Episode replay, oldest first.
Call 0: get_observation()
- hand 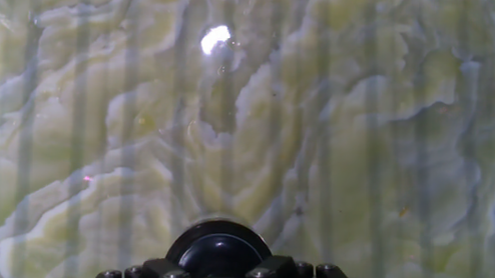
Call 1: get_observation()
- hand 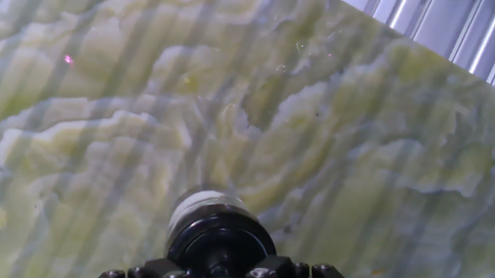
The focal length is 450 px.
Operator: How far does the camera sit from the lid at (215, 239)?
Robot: 0.217m
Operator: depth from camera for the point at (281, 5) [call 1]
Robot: 0.372m
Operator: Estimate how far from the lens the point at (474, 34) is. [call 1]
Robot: 0.401m
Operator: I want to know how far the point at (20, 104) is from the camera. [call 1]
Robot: 0.343m
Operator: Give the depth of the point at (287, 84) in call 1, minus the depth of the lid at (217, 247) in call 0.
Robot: 0.152m
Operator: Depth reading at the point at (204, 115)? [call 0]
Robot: 0.369m
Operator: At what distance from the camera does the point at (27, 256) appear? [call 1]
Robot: 0.346m
